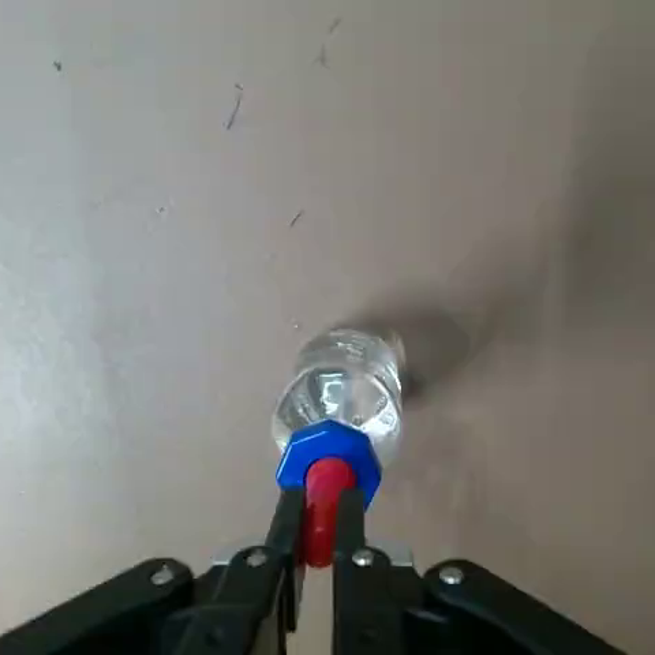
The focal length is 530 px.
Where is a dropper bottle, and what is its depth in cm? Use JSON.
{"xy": [337, 397], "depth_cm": 21.2}
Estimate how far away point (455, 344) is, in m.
0.277
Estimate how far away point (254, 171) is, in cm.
25.7
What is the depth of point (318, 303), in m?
0.273
